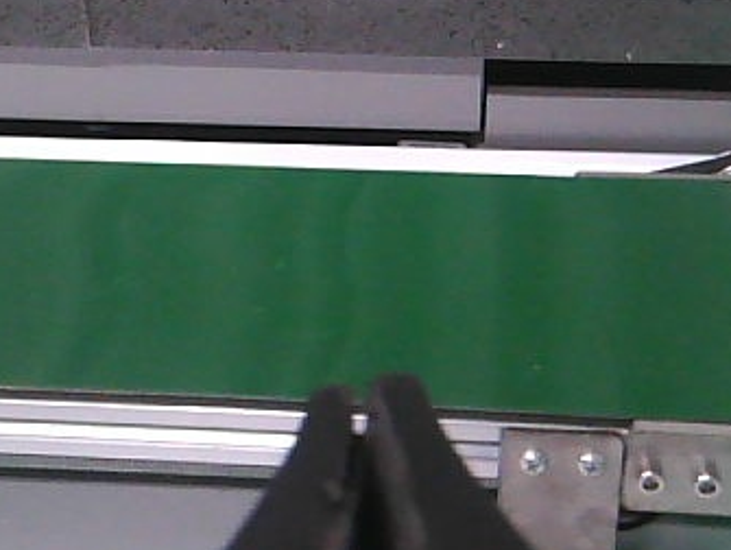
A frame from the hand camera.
| the point at (103, 75) z-depth | 61.2 centimetres |
| the point at (280, 221) z-depth | 39.2 centimetres |
| the point at (38, 284) z-depth | 35.6 centimetres |
| the point at (697, 387) z-depth | 30.9 centimetres |
| the point at (232, 300) z-depth | 34.9 centimetres |
| the point at (101, 164) z-depth | 43.3 centimetres |
| depth at the point at (114, 269) | 36.4 centimetres |
